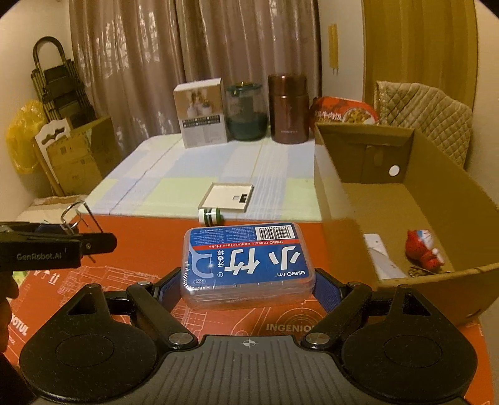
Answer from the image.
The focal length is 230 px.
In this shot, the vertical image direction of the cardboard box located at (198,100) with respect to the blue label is up.
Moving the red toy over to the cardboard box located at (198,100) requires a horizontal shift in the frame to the left.
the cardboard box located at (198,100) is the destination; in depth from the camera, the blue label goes farther
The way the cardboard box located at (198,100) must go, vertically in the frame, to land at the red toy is down.
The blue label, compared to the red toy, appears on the left side in the image.
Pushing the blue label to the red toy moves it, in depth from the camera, farther
